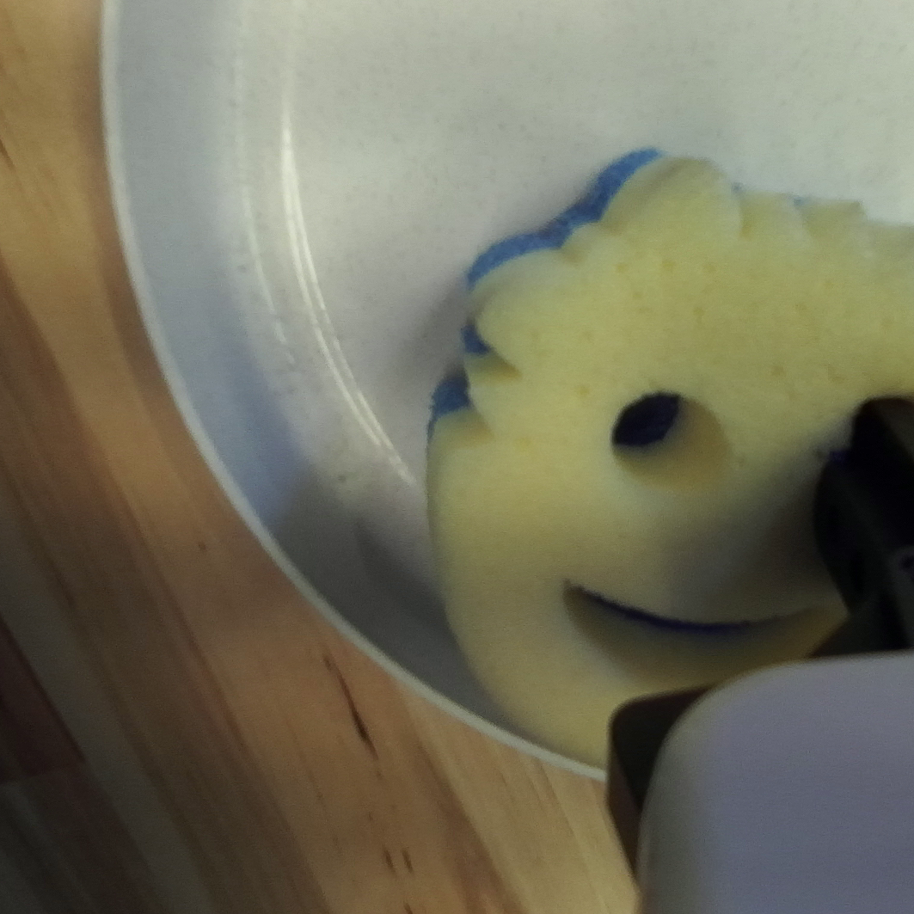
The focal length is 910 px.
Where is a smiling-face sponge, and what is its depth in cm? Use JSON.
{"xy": [703, 312], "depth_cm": 13.8}
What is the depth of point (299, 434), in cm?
17.0
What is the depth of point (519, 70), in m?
0.16
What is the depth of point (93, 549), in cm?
18.6
